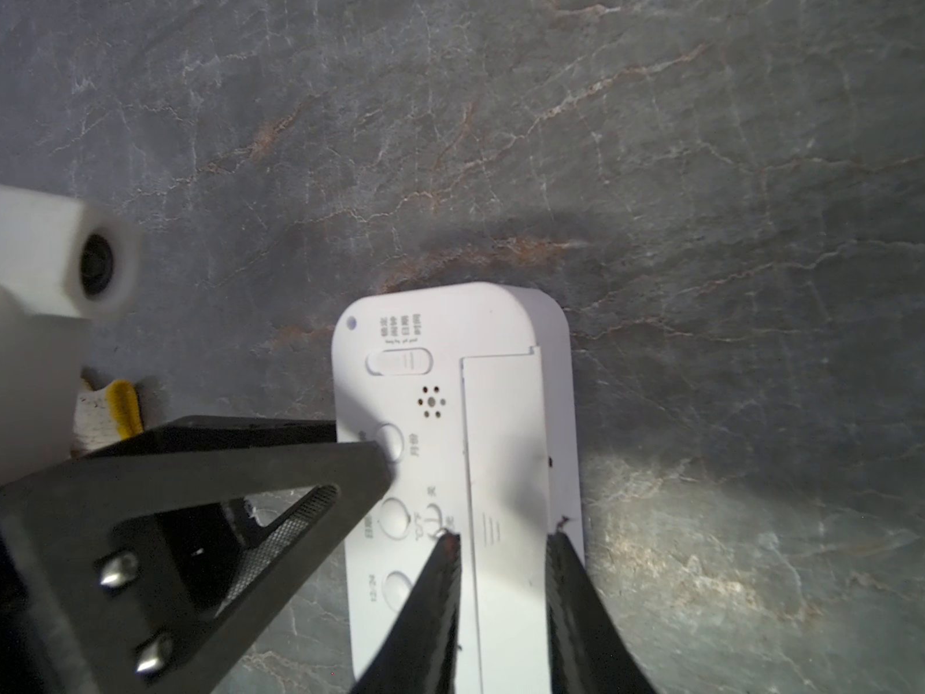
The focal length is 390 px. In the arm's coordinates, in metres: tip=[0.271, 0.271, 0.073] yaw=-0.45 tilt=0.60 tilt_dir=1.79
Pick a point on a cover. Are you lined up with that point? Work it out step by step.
Cover: at (500, 450)
Going straight down, the gripper lands at: (521, 532)
Offset right in the image ≈ -0.006 m
Offset up in the image ≈ 0.021 m
Image right, in the arm's axes = (cos(yaw), sin(yaw)) = (cos(-0.45), sin(-0.45)) = (0.900, -0.435)
Image up, in the arm's axes = (-sin(yaw), cos(yaw)) = (0.435, 0.900)
Move = offset right · image right + offset up · image up = -0.006 · (0.900, -0.435) + 0.021 · (0.435, 0.900) = (0.004, 0.022) m
New position = tip + move = (0.271, 0.271) + (0.004, 0.022) = (0.275, 0.293) m
Length of the move = √(0.004² + 0.022²) = 0.022 m
Lined up (within 0.02 m)? 0.022 ≥ 0.02, so no
